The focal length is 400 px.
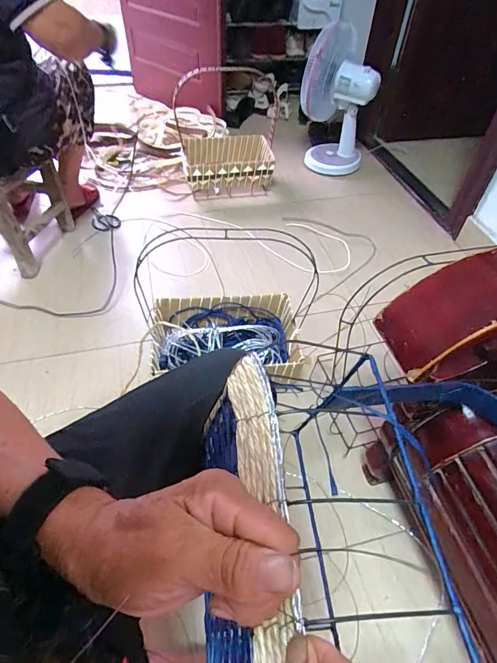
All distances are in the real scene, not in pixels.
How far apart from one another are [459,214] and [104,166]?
145.8 centimetres

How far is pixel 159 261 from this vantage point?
1.285 metres

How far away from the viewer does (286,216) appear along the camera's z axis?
60.52 inches

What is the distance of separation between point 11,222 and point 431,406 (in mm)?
1132

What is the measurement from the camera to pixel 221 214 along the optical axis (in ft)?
4.763

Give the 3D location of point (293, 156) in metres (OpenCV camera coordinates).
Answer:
(0.211, -0.819, 1.852)

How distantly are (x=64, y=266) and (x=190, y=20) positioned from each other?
1.135 meters

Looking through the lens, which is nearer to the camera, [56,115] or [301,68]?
[56,115]

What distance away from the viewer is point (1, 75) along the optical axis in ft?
2.832

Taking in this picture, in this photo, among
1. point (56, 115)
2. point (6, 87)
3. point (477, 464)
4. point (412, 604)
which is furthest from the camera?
point (56, 115)

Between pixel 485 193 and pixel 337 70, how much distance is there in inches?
27.05

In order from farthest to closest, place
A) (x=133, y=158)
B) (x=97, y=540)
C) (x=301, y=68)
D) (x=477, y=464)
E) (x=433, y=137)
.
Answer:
(x=433, y=137) → (x=301, y=68) → (x=133, y=158) → (x=477, y=464) → (x=97, y=540)

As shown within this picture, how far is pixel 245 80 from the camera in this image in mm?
2192

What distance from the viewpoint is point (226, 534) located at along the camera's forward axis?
0.616ft

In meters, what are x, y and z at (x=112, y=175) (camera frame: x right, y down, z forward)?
(-0.550, -0.631, 1.600)

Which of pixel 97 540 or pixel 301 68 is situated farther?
pixel 301 68

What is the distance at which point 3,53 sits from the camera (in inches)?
33.41

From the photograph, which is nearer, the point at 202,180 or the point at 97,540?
the point at 97,540

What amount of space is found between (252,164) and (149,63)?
3.826 ft

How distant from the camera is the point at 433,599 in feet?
2.332

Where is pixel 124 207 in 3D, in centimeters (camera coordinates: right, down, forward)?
(-49.2, -49.4, 157.1)

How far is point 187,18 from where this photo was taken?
5.315 ft

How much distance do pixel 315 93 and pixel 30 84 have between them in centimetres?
110.6
